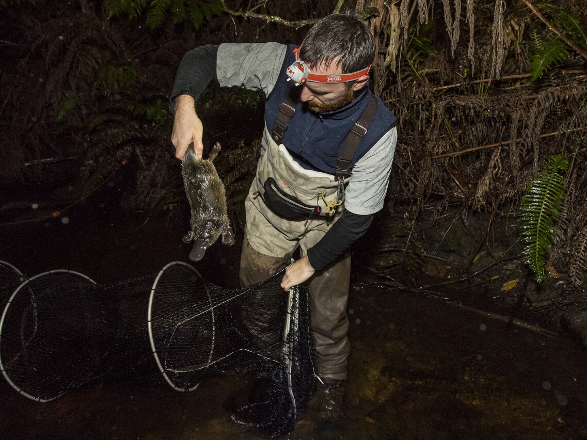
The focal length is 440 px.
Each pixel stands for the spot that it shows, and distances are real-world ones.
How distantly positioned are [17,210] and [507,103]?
606 centimetres

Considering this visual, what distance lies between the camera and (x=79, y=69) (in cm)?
547

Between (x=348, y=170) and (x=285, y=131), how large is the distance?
463 mm

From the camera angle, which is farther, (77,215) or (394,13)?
(77,215)

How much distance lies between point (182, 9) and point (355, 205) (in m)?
3.95

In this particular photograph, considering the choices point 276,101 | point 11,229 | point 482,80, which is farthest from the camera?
point 11,229

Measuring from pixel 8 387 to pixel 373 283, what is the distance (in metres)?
3.47

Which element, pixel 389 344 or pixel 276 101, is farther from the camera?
pixel 389 344

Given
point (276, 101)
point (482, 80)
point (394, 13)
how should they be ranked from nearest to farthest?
1. point (276, 101)
2. point (394, 13)
3. point (482, 80)

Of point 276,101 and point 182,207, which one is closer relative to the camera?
point 276,101

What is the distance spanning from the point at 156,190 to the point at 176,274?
282 centimetres

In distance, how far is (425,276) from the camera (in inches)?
195

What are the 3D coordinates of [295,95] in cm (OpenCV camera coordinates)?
(1, -75, 267)

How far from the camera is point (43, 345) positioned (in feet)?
11.7

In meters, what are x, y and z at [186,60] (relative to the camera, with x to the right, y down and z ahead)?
(-0.68, -1.01, 2.82)

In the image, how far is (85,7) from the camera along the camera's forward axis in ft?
18.4

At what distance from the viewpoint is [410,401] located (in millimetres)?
3571

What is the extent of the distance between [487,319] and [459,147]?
1761mm

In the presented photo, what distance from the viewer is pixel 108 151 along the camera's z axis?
5604mm

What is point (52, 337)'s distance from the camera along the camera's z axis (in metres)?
3.55

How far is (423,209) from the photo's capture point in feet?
16.2

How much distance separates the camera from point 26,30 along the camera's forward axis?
5844mm

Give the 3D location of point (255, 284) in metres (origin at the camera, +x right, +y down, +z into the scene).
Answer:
(-0.26, 0.44, 2.99)
